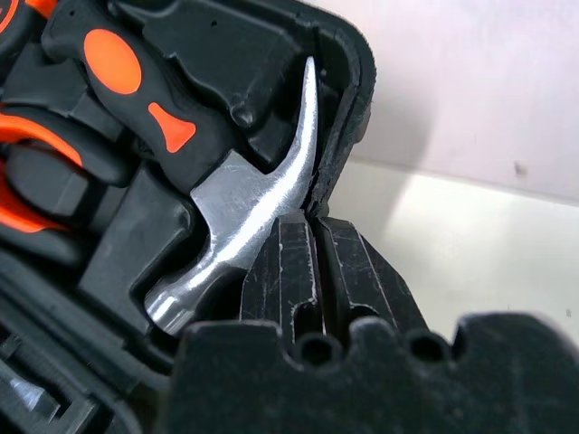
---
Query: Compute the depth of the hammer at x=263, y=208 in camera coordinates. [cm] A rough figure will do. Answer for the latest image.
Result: 12
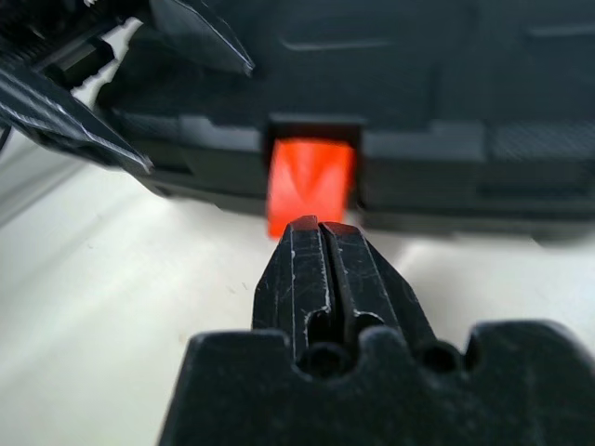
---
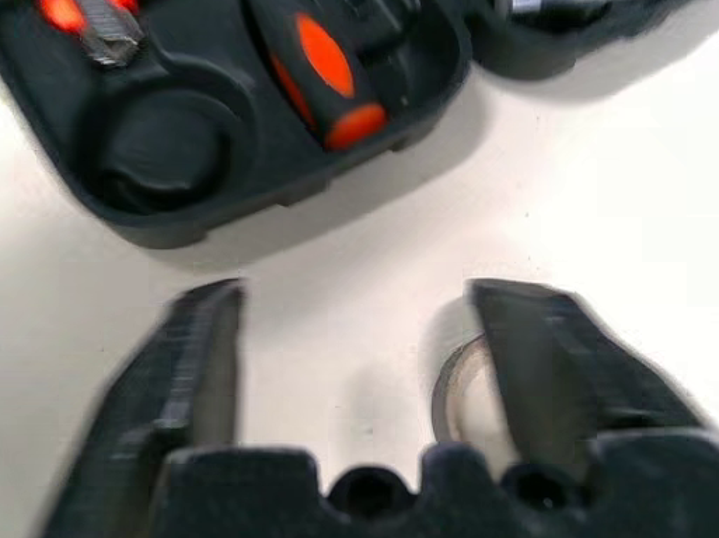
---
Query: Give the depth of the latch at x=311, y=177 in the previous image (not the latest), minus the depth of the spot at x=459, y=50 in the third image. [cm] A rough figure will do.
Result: -6
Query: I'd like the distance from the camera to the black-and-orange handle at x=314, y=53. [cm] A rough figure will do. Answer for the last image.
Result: 18
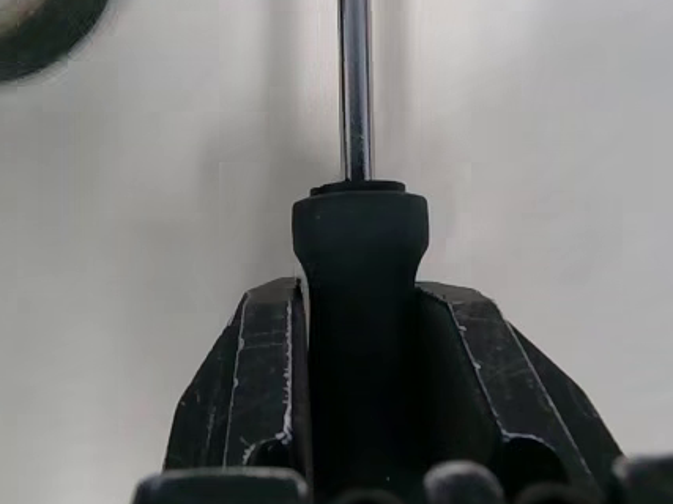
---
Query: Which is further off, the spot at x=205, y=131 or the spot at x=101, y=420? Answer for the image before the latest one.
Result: spot at x=205, y=131
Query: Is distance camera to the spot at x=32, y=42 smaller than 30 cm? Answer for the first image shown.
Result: yep
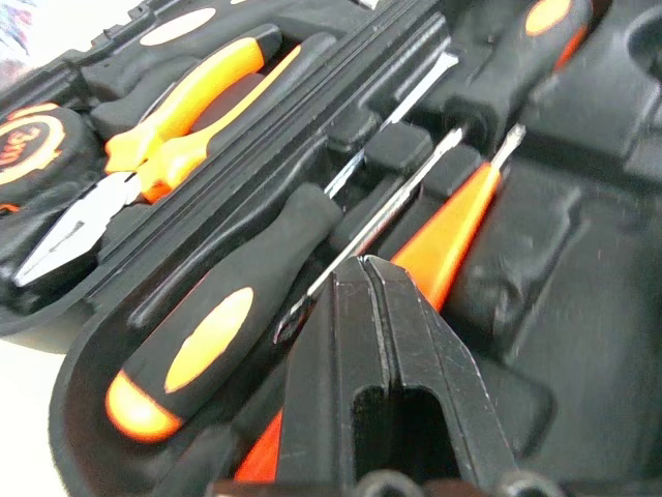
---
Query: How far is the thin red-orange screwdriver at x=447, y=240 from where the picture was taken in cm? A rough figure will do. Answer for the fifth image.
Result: 10
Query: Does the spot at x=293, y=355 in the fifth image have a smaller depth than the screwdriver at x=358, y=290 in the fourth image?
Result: yep
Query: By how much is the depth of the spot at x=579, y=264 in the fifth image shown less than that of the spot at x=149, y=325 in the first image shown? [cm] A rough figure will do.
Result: 2
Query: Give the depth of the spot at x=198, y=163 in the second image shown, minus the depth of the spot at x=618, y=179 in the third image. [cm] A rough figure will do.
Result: -5
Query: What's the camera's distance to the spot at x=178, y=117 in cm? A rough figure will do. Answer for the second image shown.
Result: 15
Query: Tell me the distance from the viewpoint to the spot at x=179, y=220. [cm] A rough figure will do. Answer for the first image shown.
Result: 13
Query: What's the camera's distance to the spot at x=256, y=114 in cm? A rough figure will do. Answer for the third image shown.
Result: 17
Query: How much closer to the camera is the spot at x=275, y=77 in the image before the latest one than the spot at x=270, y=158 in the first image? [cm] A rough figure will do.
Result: 2
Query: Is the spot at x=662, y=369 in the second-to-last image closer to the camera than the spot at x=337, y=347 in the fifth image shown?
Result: nope
